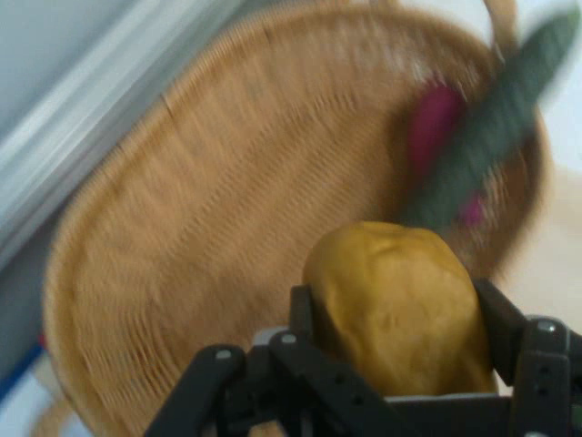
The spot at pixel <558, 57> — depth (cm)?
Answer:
33.4 cm
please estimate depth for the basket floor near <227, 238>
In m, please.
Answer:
0.416 m
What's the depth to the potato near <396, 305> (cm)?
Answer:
15.4 cm
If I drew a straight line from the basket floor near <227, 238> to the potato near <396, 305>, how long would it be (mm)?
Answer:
274 mm
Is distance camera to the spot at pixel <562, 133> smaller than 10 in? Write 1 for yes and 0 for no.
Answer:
0
